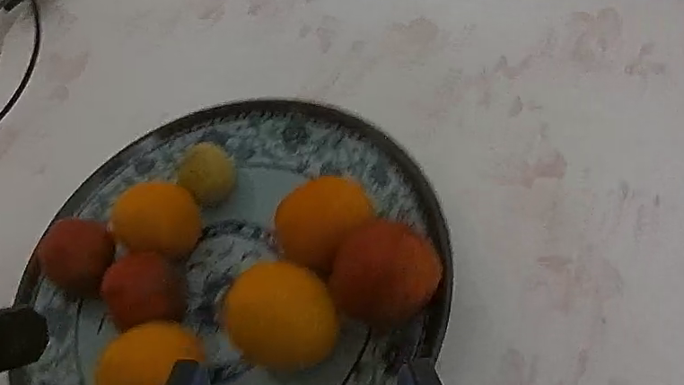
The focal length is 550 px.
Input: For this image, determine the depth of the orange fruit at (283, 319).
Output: 0.159 metres
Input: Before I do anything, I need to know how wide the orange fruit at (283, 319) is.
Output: 0.036 metres
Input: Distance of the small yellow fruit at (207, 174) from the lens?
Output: 0.217 metres
